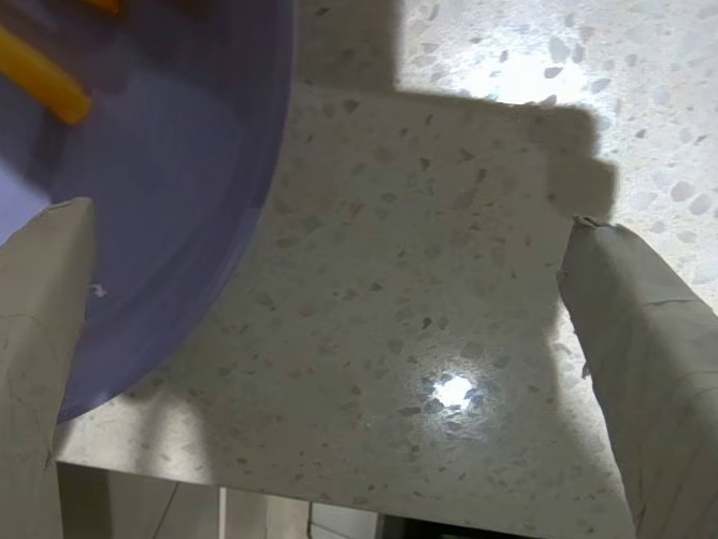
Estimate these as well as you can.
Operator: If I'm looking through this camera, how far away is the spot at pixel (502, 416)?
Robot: The depth is 7.1 inches.
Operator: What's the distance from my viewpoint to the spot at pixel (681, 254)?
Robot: 6.4 inches.
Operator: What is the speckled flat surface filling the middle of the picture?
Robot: counter
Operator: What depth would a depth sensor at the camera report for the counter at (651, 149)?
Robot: Roughly 6.0 inches from the viewpoint.
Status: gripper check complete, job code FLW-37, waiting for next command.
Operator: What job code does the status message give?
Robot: The job code is FLW-37.
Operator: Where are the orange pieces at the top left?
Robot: on the purple dish
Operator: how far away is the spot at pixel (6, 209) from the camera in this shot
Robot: Roughly 6.3 inches.
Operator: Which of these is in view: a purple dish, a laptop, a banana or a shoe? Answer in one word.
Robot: dish
